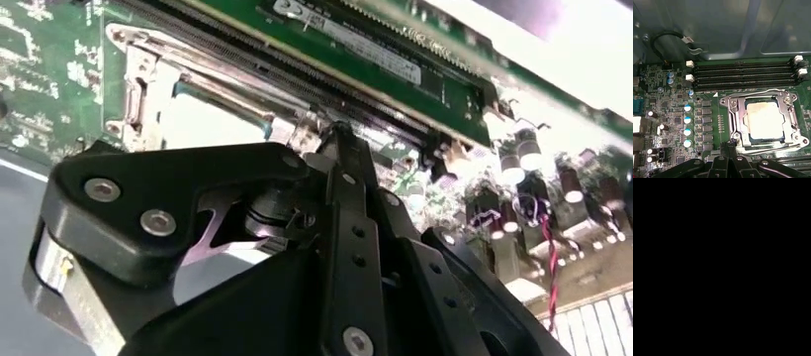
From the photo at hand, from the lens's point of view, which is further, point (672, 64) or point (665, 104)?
point (672, 64)

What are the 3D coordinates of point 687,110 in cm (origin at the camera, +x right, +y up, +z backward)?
(-4.2, -2.7, -18.0)

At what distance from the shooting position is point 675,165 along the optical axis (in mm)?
165

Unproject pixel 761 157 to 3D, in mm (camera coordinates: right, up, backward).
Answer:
(45, -80, -170)

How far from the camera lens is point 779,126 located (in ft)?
0.581

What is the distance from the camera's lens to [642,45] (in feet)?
0.539

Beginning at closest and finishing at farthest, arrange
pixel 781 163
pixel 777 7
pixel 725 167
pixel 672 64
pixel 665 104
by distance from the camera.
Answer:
pixel 725 167, pixel 777 7, pixel 781 163, pixel 665 104, pixel 672 64

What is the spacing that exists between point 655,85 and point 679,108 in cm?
4.8

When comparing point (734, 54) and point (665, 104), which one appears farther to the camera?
point (734, 54)

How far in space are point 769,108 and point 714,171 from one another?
0.118m

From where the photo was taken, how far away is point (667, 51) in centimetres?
18.9

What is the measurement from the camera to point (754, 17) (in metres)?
0.154

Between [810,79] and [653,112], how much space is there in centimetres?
21.6

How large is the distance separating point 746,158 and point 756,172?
3.3cm

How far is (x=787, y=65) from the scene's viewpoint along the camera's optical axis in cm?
21.3

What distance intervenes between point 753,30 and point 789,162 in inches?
6.23

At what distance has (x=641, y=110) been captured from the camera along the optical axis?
184 mm

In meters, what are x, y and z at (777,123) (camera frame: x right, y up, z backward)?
(0.068, -0.042, -0.178)

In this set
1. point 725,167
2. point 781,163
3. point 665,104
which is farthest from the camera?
point 665,104

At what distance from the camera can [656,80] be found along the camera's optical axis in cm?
20.2

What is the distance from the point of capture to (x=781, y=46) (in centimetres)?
20.2

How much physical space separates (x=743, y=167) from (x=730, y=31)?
14.0cm

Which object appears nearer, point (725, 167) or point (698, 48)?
point (725, 167)
